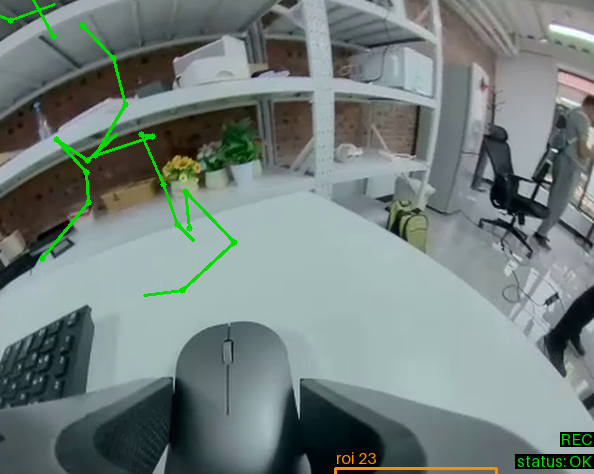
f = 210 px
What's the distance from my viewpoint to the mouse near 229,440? 6.6 cm
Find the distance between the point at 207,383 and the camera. 8.4 cm
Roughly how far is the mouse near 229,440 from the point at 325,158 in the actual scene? 105.0 cm
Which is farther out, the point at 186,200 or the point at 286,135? the point at 286,135
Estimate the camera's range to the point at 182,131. 113.6 cm
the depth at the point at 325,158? 99.8 cm
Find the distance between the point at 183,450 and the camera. 5.8 cm
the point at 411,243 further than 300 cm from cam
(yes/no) no
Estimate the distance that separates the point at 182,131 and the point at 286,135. 73.2 cm
